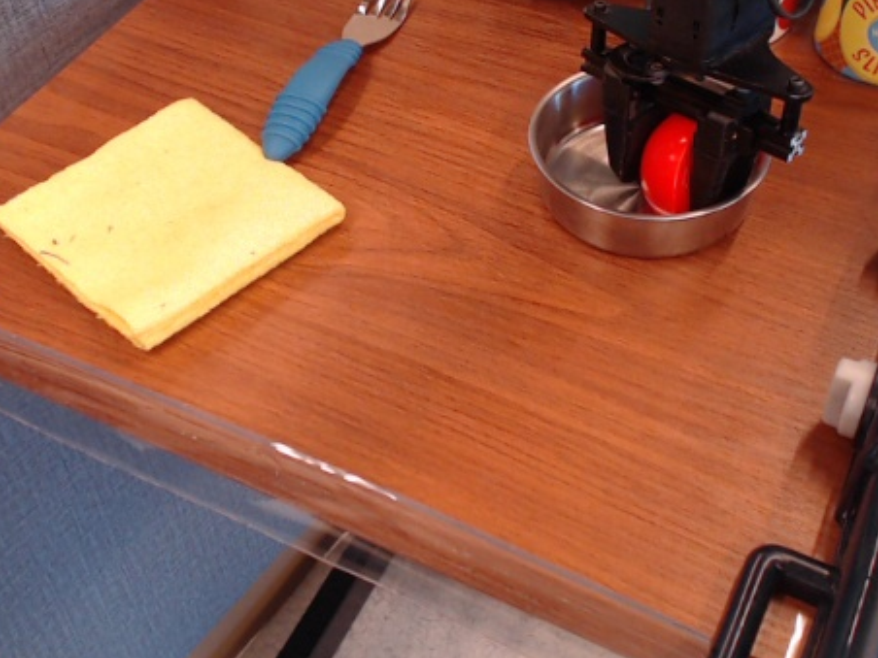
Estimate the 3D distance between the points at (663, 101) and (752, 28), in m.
0.04
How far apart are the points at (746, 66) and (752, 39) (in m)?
0.02
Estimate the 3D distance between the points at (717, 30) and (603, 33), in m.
0.06
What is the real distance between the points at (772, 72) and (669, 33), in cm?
4.0
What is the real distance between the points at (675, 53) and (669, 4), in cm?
1.9
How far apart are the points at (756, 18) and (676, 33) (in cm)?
3.4
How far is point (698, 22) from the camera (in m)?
0.43
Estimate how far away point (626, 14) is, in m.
0.47
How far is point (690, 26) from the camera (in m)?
0.43
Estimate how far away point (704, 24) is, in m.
0.42
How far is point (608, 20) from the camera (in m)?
0.46
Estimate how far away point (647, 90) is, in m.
0.47
